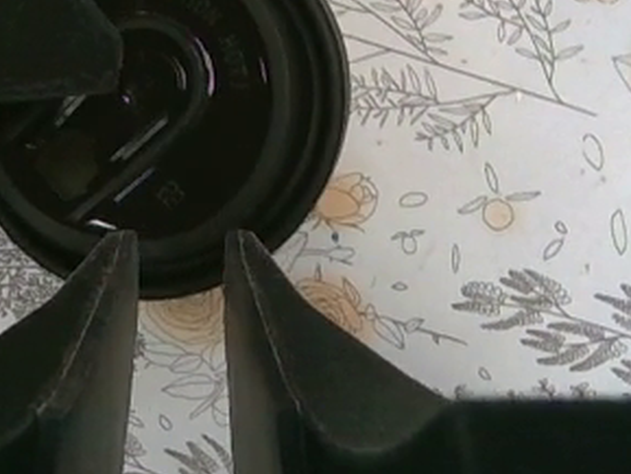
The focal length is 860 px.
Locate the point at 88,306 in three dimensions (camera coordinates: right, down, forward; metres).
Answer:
(-0.028, 0.009, 0.106)

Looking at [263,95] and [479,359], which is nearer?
[263,95]

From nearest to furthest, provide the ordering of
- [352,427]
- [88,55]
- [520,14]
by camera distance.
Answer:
[352,427] < [88,55] < [520,14]

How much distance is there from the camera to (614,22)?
0.270m

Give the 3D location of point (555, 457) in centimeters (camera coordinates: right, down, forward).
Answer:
(0.9, 0.8, 3.5)

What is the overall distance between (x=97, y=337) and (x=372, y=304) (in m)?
0.185

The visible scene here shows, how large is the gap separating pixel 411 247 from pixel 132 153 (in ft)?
0.408

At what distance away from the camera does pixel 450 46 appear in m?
0.274

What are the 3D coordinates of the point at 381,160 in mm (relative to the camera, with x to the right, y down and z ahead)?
(20, -25, 277)

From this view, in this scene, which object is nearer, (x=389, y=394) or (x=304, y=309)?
(x=389, y=394)

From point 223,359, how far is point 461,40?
127mm

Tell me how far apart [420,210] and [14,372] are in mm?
203

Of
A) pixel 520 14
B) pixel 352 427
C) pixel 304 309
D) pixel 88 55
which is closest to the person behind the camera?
pixel 352 427

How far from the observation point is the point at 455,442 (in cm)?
4.0

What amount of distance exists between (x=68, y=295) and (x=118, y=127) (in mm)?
72

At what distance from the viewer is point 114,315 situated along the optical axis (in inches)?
4.81

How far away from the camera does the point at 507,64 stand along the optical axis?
0.894 feet

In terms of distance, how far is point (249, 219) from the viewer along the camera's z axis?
17.7cm

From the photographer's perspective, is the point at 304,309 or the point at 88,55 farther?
the point at 88,55

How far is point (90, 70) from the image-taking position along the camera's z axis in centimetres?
16.2

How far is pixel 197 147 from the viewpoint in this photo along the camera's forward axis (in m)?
0.174

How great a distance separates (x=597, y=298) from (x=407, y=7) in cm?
10.5

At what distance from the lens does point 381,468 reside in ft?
0.150
